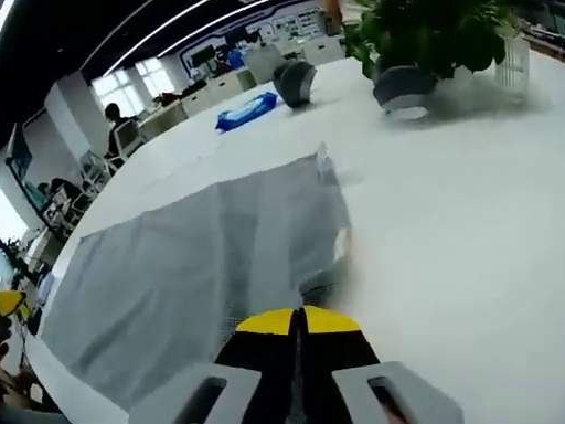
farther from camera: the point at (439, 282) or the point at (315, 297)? The point at (315, 297).
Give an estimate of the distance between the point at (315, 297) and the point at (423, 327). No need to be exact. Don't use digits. Eighty-eight millimetres.
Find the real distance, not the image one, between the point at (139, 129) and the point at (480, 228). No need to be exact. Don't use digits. Three thousand four hundred thirty-six millimetres.
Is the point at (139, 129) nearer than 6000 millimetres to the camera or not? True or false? True.
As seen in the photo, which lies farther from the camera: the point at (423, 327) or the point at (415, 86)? The point at (415, 86).
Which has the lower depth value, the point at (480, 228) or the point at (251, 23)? The point at (480, 228).
